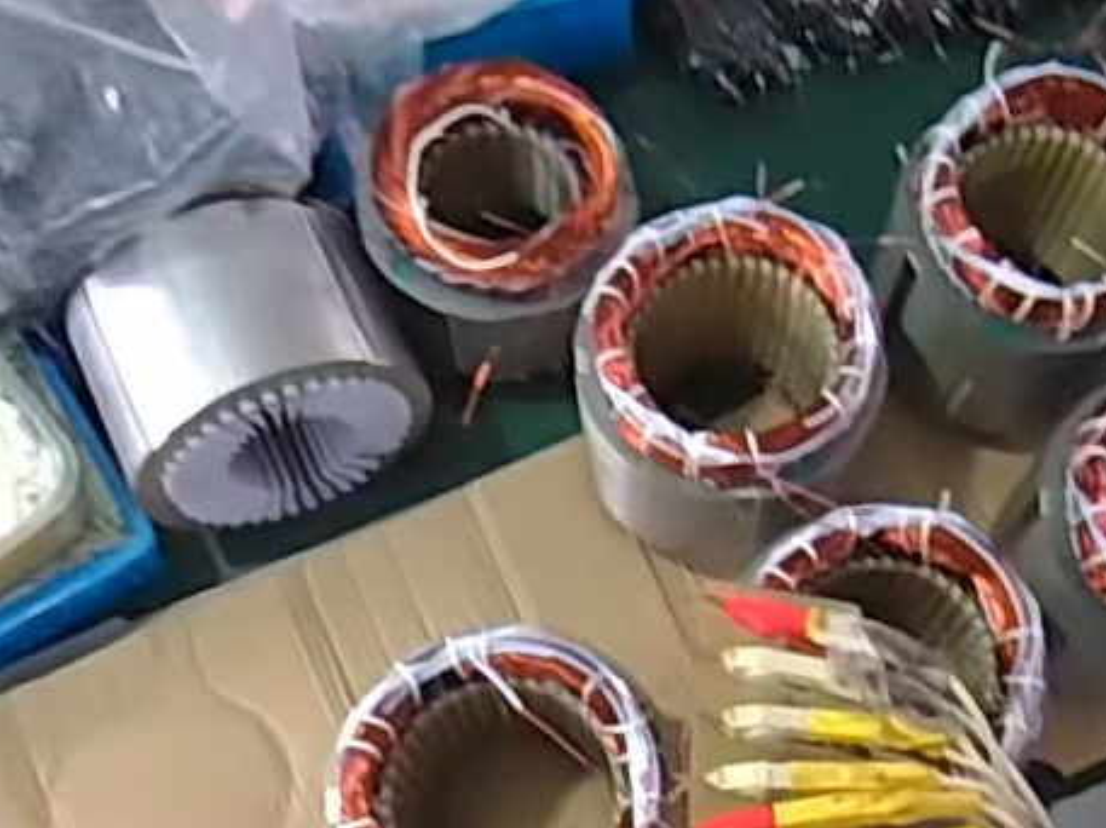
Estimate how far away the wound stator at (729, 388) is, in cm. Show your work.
Edge pixels: (729, 197), (729, 576)
True size ≈ 20.1 cm
Size in the image = 576 − 197 = 379 px
Focal length ≈ 1350 px
Distance = focal length × true size / size in the image = 1350 × 20.1 / 379 = 71.6 cm
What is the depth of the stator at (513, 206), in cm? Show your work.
Edge pixels: (487, 62), (487, 387)
True size ≈ 18.2 cm
Size in the image = 387 − 62 = 325 px
Distance = focal length × true size / size in the image = 1350 × 18.2 / 325 = 75.6 cm
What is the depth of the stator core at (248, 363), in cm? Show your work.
Edge pixels: (170, 217), (316, 511)
True size ≈ 17.4 cm
Size in the image = √((316 − 170)² + (511 − 217)²) = 328 px
Distance = focal length × true size / size in the image = 1350 × 17.4 / 328 = 71.6 cm
